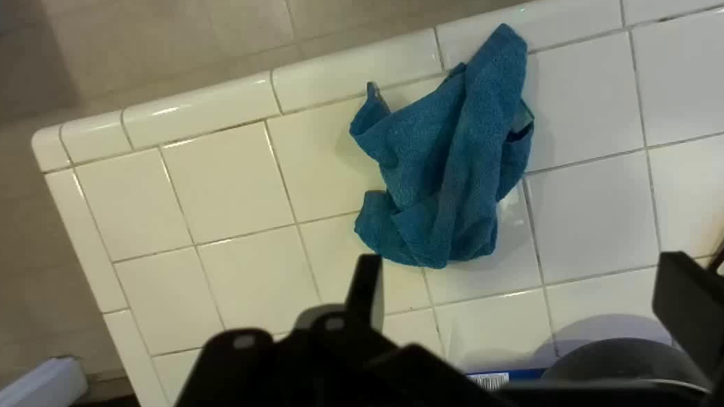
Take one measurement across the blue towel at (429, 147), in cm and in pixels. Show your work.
Actual size ≈ 14.2 cm
Edge pixels: (365, 151), (530, 143)
Apparent size = sqrt((530 - 365)^2 + (151 - 143)^2) = 165 px
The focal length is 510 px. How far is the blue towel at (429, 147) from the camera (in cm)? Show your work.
Depth = focal length * actual size / apparent size = 510 * 14.2 / 165 = 43.9 cm
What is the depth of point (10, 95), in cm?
156.4
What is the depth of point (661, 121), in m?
0.445
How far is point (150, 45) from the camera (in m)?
1.482
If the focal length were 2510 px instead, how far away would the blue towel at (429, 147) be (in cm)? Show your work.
Depth = focal length * actual size / apparent size = 2510 * 14.2 / 165 = 216.0 cm
